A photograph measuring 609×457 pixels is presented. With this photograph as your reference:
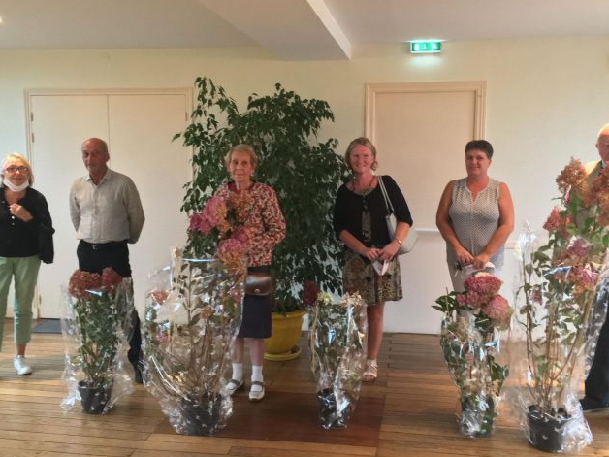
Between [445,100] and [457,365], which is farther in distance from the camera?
[445,100]

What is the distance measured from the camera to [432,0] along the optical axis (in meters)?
3.04

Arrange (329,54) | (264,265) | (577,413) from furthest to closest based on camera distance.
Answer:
(329,54) > (264,265) > (577,413)

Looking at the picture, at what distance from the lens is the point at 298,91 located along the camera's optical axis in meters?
4.21

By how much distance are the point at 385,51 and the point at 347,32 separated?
1.45 feet

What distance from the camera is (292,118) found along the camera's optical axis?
3762 millimetres

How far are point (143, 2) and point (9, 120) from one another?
210 cm

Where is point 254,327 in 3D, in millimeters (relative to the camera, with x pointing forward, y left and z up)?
(2952, 272, -538)

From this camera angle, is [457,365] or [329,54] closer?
[457,365]

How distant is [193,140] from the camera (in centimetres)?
380

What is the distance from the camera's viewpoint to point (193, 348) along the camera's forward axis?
2554 millimetres

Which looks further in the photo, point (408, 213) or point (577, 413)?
point (408, 213)

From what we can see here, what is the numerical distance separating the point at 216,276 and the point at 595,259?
1.67 metres

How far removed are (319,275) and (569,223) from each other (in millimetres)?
1836

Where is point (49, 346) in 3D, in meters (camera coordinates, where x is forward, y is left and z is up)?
(4.04, 1.89, -0.88)

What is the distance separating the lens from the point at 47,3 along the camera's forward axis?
3.18m

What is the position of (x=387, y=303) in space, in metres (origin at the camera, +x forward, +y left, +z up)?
(4.32, -0.66, -0.60)

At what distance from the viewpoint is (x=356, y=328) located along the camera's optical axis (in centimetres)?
259

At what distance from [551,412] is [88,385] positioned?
229 centimetres

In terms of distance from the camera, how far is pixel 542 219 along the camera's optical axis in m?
4.03

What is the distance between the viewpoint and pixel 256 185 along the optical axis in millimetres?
2904

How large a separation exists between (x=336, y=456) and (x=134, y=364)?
5.01 feet

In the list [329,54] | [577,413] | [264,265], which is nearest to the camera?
[577,413]
